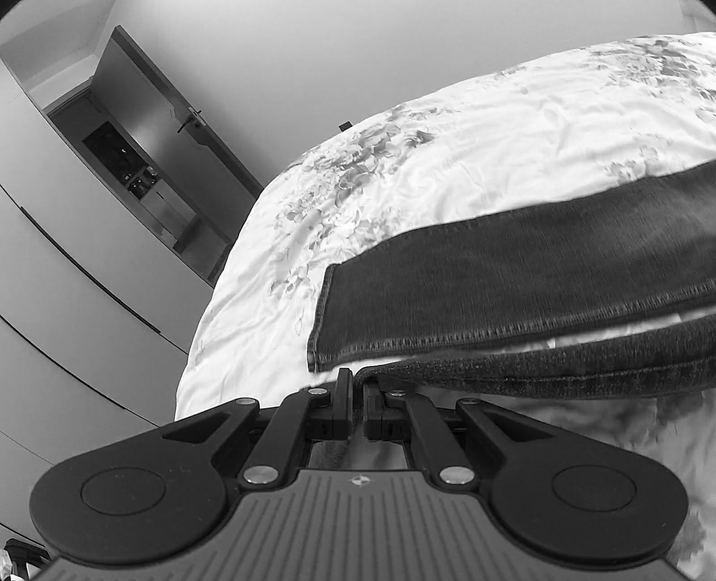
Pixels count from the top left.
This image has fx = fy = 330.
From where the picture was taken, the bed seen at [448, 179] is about 47 cm away.
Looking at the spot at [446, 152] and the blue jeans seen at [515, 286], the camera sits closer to the blue jeans seen at [515, 286].
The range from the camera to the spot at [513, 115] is 50 cm.
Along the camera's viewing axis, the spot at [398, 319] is 35 cm out.
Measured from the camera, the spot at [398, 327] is 35 cm away.
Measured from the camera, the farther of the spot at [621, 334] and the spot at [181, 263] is the spot at [181, 263].
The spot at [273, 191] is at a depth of 84 cm.
